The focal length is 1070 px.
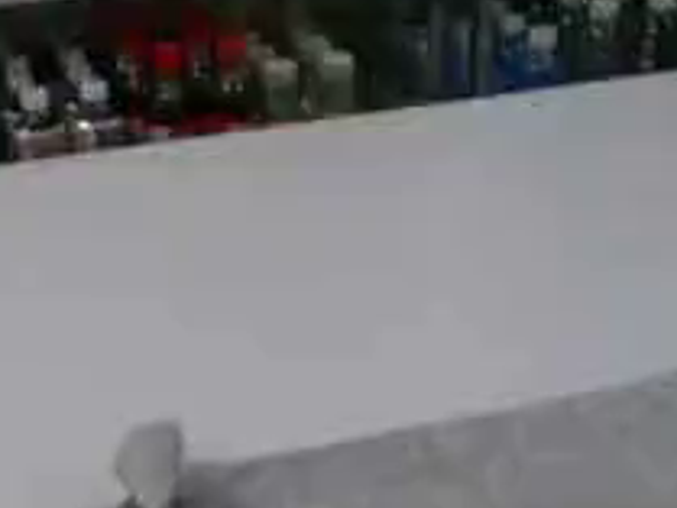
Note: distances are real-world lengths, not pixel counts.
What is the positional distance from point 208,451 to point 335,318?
0.07 m

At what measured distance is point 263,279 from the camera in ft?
1.08

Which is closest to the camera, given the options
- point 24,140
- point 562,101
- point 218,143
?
point 218,143

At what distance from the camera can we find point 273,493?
0.24 meters

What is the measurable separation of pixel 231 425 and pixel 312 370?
0.03 m

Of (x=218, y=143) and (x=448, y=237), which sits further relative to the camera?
(x=218, y=143)

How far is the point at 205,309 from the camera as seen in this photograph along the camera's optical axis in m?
0.31

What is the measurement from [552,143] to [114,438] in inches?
9.50

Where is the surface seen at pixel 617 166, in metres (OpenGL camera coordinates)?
(0.097, 0.031, -0.419)

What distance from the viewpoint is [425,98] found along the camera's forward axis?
1233 mm

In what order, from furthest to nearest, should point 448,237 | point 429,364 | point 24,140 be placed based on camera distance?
1. point 24,140
2. point 448,237
3. point 429,364

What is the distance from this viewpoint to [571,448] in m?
0.26

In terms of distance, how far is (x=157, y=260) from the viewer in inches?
13.41

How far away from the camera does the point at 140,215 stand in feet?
1.21

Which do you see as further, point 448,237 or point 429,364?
point 448,237

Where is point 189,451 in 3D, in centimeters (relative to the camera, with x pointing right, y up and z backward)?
(-3.6, -4.7, -25.2)

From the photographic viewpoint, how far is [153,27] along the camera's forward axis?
4.212 feet

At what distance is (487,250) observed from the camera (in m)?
0.35

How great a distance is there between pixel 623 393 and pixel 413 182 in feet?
0.45

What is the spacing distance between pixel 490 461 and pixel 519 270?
9.8 centimetres

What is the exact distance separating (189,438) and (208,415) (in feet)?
0.03

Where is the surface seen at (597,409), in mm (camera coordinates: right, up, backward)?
(60, -38, -278)

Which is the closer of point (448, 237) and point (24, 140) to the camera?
point (448, 237)
